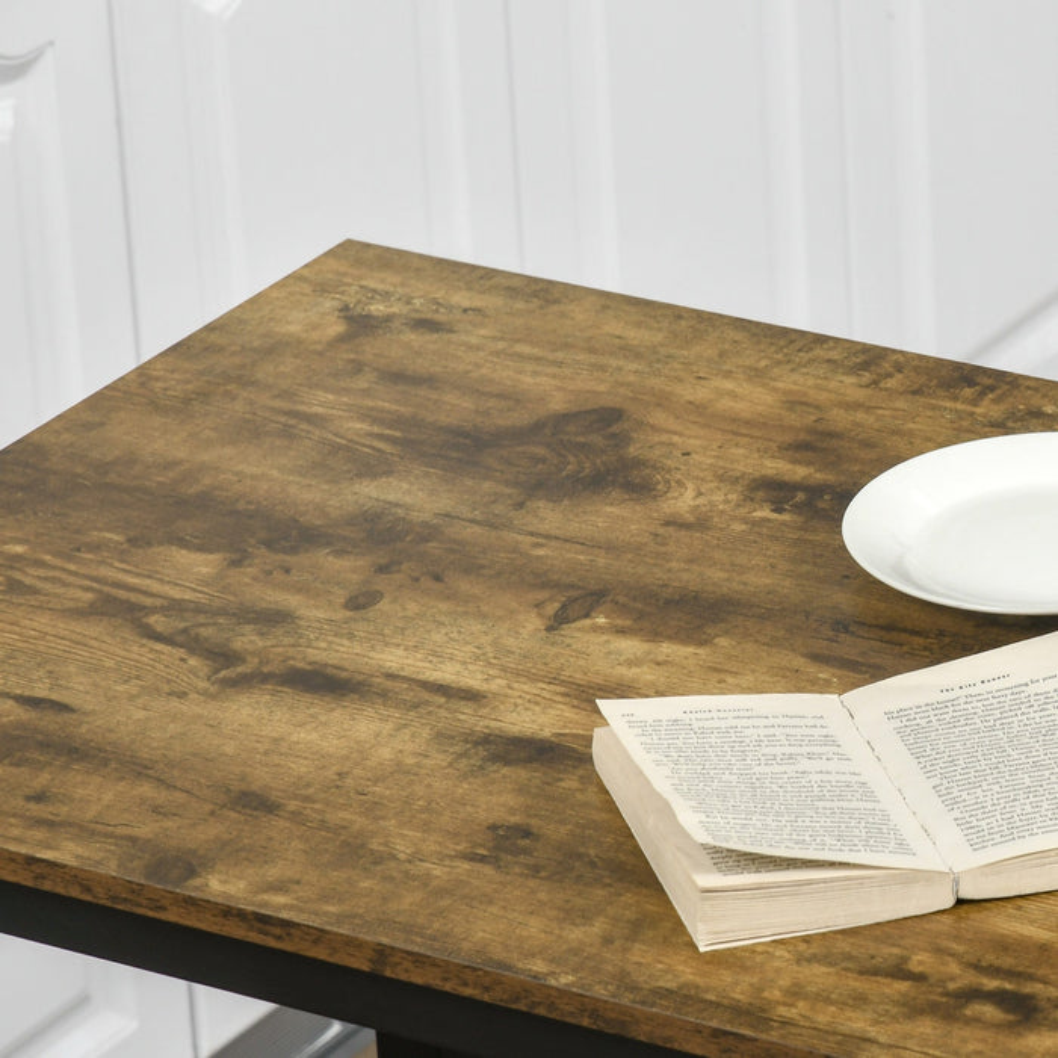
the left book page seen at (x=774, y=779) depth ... 1.6 metres
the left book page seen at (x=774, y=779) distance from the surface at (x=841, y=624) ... 0.2 metres
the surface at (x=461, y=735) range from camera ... 1.7 metres
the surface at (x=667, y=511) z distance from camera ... 1.9 metres
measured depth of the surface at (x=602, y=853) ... 1.6 metres
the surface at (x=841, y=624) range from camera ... 1.8 metres
